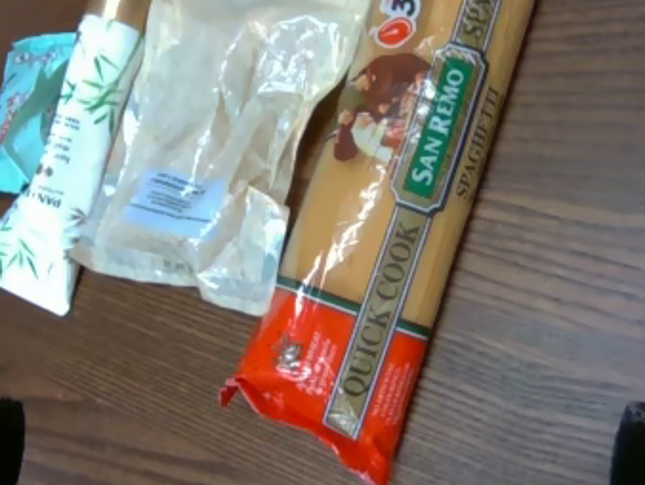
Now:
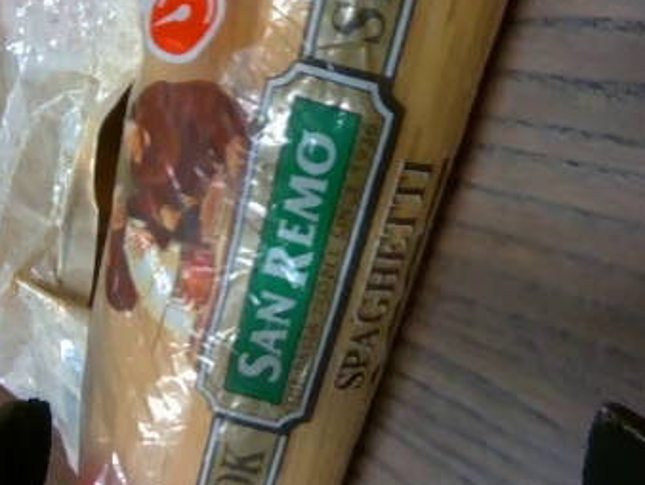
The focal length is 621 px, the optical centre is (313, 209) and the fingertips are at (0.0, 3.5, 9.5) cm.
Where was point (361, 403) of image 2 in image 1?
[464, 212]
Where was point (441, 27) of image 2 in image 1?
[502, 38]
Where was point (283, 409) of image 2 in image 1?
[431, 201]
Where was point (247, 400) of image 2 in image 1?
[414, 195]
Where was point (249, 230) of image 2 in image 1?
[424, 107]
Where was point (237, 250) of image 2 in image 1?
[417, 118]
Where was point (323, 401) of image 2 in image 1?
[449, 201]
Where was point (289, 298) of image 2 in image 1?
[439, 140]
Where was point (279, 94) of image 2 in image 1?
[440, 54]
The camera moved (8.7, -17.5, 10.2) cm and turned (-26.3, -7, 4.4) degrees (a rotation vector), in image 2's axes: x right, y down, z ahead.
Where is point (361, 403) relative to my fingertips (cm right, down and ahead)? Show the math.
In image 1: (464, 212)
Lens distortion: small
Corrected for the turn = (464, 212) rotated by (26.3, 7, -4.4) degrees = (560, -119)
Parallax in y = -119 - 403 = -522 px
Pixels from centre = -119 - 209 = -328 px
Depth = (focal length · move down - pixels from centre · move ahead) / parallax = (621 · (-17.5) - (-328) · 10.2) / (-522) = (-10867.5 - (-3345.6)) / (-522) = -7521.9 / (-522) = 14.4 cm
Right of the camera = (x - centre x) · depth / focal length = (361 - 313) · 14.4 / 621 = 1.1 cm
Down from the camera = (y - centre y) · depth / focal length = (403 - 209) · 14.4 / 621 = 4.5 cm
Offset = (right, down, depth) - fingertips = (1.1, 4.5, 14.4) - (0.0, 3.5, 9.5) = (1.1, 1.0, 4.9) cm
Would closing now pinch that exact spot? no
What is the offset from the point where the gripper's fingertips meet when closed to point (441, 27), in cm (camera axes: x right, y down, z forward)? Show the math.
In image 1: (502, 38)
Lens distortion: small
Corrected for the turn = (502, 38) rotated by (26.3, 7, -4.4) degrees = (632, -394)
Parallax in y = -394 - 27 = -421 px
Pixels from centre = -394 - 209 = -603 px
Depth = (focal length · move down - pixels from centre · move ahead) / parallax = (621 · (-17.5) - (-603) · 10.2) / (-421) = (-10867.5 - (-6150.6)) / (-421) = -4716.9 / (-421) = 11.2 cm
Right of the camera = (x - centre x) · depth / focal length = (441 - 313) · 11.2 / 621 = 2.3 cm
Down from the camera = (y - centre y) · depth / focal length = (27 - 209) · 11.2 / 621 = -3.3 cm
Offset = (right, down, depth) - fingertips = (2.3, -3.3, 11.2) - (0.0, 3.5, 9.5) = (2.3, -6.8, 1.7) cm
Would closing now pinch that exact spot? no
